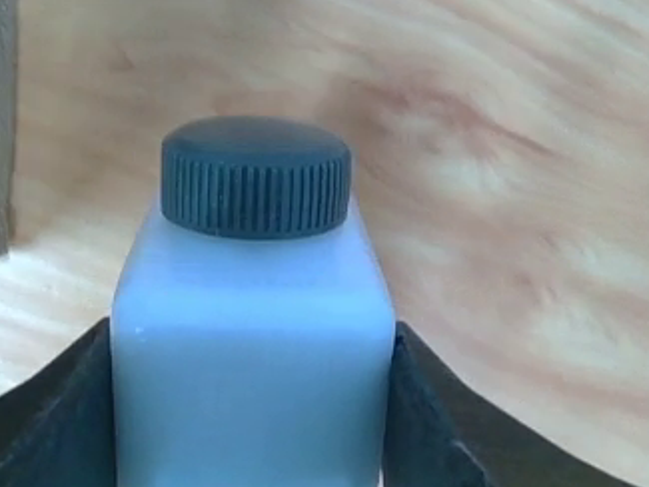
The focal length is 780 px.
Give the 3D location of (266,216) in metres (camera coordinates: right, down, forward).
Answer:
(-0.010, -0.005, 0.131)

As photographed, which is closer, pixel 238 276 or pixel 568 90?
pixel 238 276

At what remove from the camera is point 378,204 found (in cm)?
22.7

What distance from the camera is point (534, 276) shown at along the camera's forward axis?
9.17 inches

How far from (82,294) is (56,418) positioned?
135mm

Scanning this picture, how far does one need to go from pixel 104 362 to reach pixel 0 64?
0.393 ft

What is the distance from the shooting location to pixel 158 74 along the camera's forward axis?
217 millimetres

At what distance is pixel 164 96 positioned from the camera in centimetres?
21.8

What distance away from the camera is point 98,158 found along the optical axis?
22.0cm

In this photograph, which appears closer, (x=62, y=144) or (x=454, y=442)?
(x=454, y=442)

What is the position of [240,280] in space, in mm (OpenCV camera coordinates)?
(-13, 6, 120)

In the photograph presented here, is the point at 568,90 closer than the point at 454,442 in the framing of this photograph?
No

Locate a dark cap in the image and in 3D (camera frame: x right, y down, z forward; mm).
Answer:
[256, 182], at (-11, -10, 129)

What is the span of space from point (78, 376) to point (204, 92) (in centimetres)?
12.5

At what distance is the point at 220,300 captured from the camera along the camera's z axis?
0.383 feet

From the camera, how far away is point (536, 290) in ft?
0.766

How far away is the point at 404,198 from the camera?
0.227m

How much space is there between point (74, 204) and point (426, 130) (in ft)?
0.339
